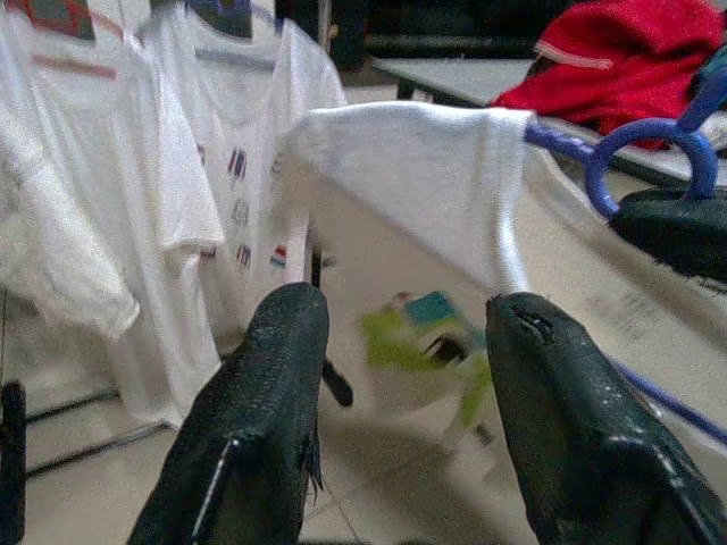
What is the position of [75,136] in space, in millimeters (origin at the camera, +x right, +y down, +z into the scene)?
(-418, -193, 656)

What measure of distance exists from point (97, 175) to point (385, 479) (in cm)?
74.9

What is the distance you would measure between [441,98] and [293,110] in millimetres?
284

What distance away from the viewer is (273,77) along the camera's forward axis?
726 millimetres

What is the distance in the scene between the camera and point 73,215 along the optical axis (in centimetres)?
57.5

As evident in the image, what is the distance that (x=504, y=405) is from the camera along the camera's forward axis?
3.36 inches

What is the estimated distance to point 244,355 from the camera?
71 mm

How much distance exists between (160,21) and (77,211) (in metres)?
0.336

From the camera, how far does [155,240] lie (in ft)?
2.298

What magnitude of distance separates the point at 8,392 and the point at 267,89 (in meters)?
0.861

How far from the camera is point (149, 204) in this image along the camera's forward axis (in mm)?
678

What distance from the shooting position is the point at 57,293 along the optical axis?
602mm

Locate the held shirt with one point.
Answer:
[420, 170]

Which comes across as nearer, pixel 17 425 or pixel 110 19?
pixel 110 19

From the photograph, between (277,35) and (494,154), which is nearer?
(494,154)

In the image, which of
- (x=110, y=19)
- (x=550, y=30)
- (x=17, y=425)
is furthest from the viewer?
(x=17, y=425)

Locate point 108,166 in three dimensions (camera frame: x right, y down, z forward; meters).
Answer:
(-0.378, -0.154, 0.670)

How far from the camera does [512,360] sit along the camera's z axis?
0.272ft
